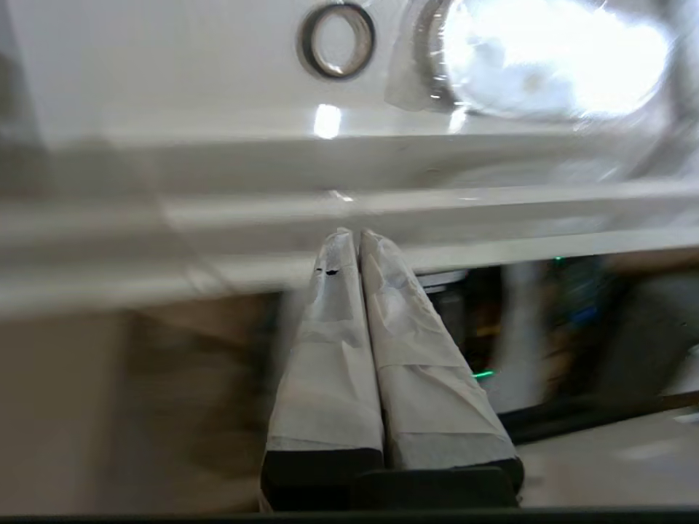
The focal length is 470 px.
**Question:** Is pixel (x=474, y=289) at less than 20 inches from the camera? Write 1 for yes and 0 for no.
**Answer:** 0

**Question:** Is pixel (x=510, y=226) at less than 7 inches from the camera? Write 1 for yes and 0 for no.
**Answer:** 0

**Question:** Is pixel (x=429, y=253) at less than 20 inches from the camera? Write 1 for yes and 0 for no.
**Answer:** 1

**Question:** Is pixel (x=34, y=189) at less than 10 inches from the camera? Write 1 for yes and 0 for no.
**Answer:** 0

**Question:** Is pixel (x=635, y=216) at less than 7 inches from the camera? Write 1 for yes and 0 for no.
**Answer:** 0

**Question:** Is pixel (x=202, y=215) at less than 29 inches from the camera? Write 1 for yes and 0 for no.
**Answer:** 1

